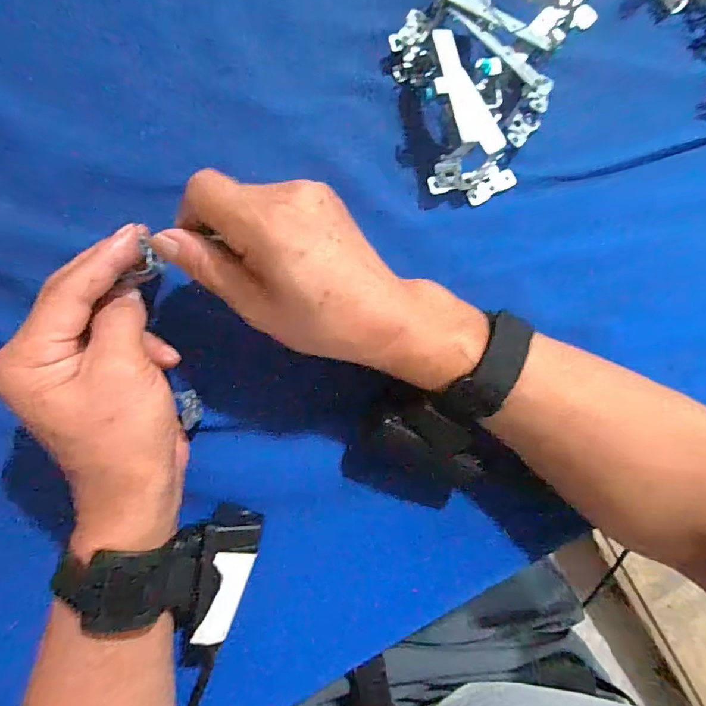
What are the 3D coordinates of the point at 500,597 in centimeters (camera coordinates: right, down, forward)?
(11.9, 19.7, 37.4)

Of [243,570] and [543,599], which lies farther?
[543,599]

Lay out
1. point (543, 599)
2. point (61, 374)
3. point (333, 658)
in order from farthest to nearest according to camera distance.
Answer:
point (543, 599), point (333, 658), point (61, 374)

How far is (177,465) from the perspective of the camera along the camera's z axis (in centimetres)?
24.8

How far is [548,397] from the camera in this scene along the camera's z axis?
241 millimetres

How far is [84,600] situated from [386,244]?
26.2cm

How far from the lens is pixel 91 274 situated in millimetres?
215

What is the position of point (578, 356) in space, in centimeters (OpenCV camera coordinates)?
(12.5, 0.2, 25.6)

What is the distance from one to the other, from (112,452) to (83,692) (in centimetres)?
12.0

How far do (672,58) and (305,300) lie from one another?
326mm

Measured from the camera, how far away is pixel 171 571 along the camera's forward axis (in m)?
0.24

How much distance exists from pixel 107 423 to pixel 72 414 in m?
0.01

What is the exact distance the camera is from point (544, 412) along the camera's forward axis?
243 mm

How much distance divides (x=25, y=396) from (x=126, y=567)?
0.10 metres

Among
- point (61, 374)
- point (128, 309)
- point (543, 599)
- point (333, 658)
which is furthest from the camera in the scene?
point (543, 599)

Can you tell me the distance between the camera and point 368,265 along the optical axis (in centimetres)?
23.4

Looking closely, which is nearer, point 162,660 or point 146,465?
point 146,465

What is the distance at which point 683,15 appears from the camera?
0.32 metres

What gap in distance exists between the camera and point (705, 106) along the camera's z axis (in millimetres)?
323

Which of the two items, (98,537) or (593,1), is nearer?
(98,537)

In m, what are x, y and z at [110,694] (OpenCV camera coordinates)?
(-0.119, 0.168, 0.227)

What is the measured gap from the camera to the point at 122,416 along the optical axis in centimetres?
21.1

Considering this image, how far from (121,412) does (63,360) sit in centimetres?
3.5
